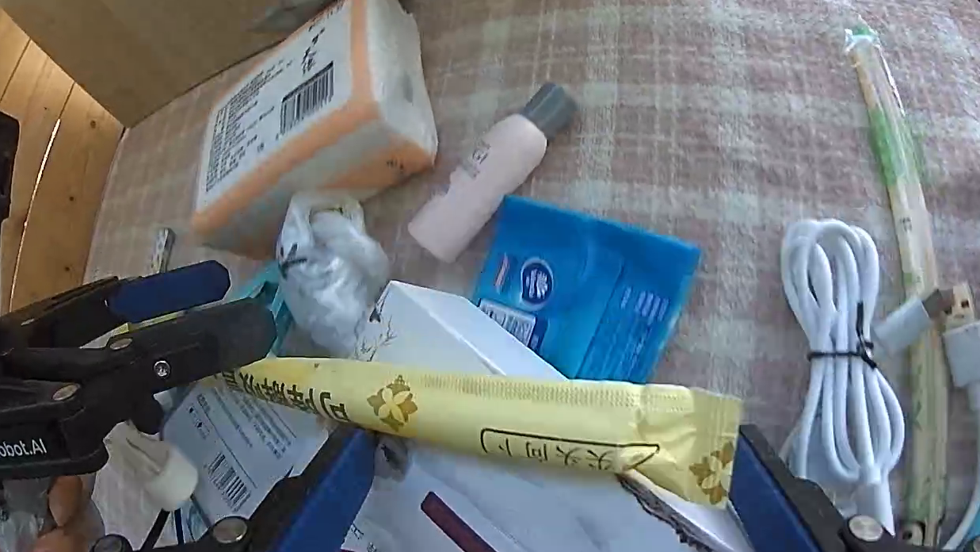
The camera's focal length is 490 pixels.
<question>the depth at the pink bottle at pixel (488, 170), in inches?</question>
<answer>7.5 in</answer>
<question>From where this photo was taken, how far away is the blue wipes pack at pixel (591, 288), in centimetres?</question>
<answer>17.2 cm</answer>
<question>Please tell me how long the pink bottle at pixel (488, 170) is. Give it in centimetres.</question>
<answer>9.0 cm</answer>
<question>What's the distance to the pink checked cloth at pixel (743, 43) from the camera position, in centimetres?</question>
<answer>17.6 cm</answer>
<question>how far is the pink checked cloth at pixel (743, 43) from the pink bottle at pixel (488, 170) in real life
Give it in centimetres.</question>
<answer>12.2 cm</answer>
